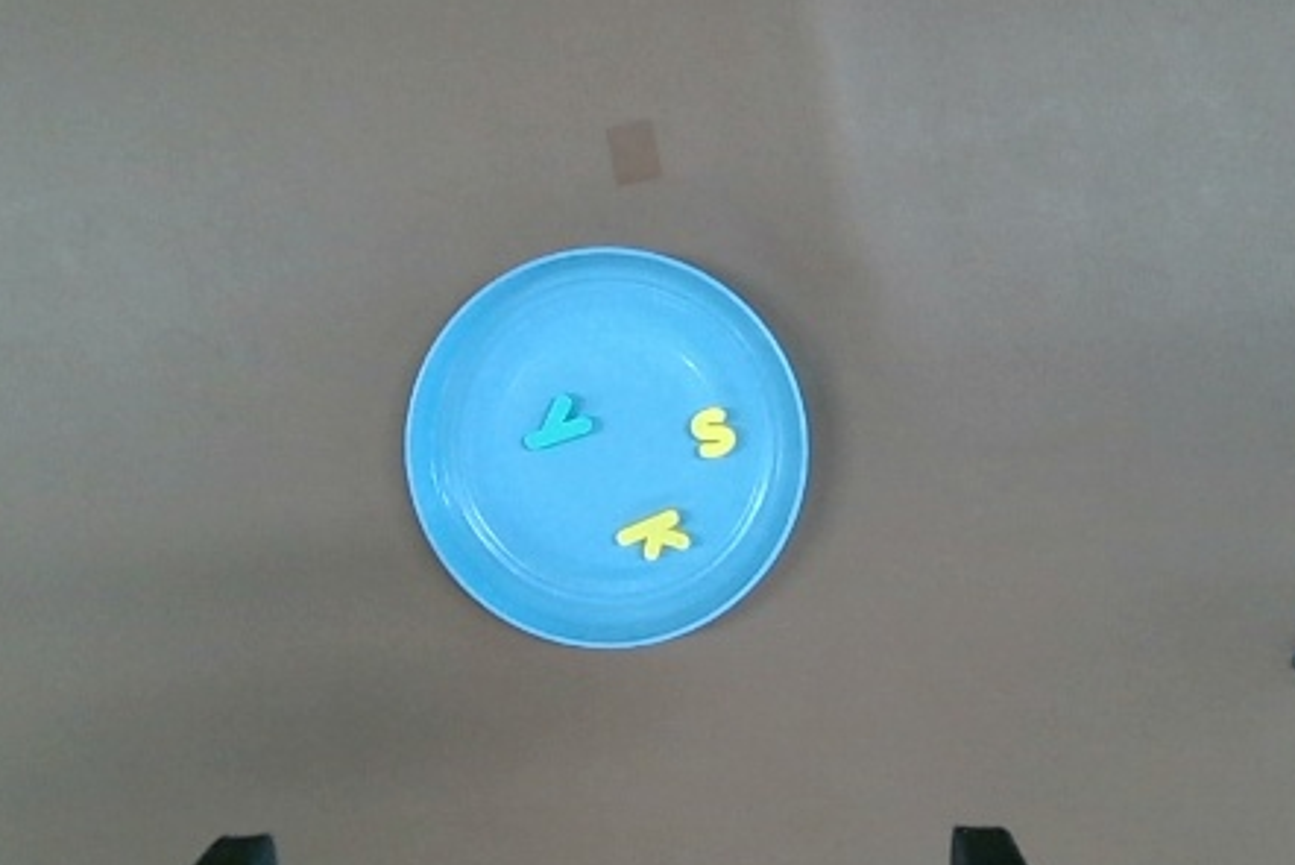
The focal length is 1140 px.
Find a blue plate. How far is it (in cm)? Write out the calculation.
Location: (607, 411)
Endpoints: (405, 448), (807, 448)
Apparent size = 807 - 405 = 402 px
Real size ≈ 19.8 cm
Distance = focal length × real size / apparent size = 1140 × 19.8 / 402 = 56.1 cm
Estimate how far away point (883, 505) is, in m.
0.58
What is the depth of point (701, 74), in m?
0.56
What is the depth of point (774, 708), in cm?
59.1
